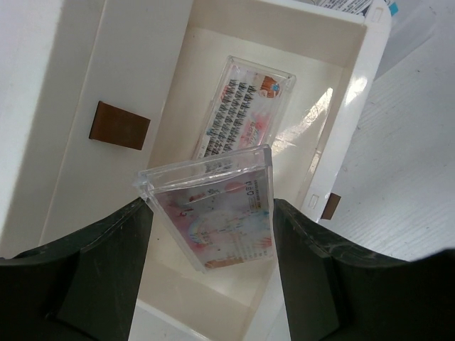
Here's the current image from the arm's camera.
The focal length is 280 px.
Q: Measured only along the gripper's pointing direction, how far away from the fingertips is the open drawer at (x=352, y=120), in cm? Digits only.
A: 5.5
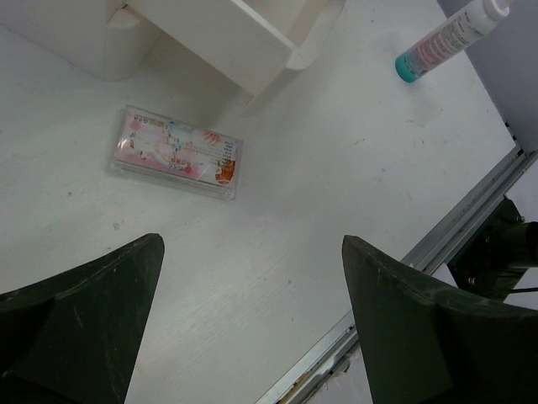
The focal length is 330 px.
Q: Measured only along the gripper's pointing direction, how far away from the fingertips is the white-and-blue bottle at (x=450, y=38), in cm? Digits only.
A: 34.9
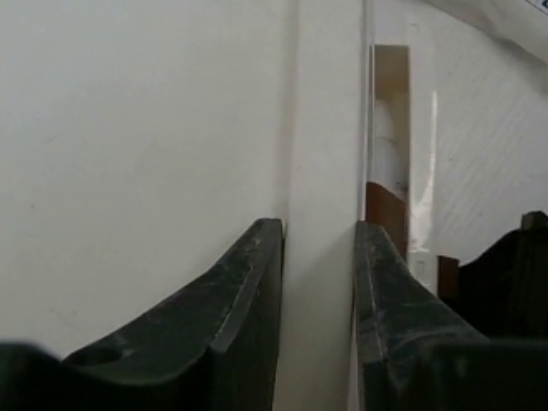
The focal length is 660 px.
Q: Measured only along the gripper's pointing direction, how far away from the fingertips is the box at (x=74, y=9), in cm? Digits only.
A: 5.4
